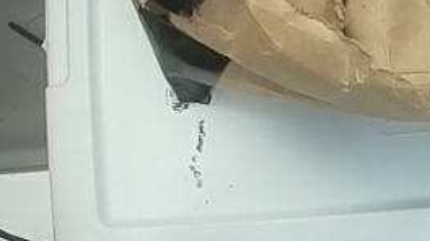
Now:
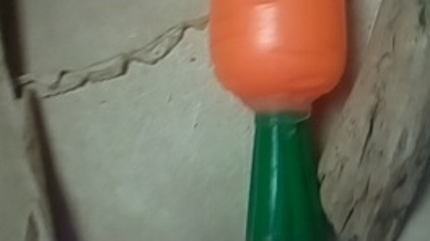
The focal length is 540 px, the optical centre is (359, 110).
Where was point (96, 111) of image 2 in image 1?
out of view
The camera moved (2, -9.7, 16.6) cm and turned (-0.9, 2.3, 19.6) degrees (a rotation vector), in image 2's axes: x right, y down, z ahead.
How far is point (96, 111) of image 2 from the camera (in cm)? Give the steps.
In image 1: out of view, so can't triangulate
Depth ≈ 12.1 cm
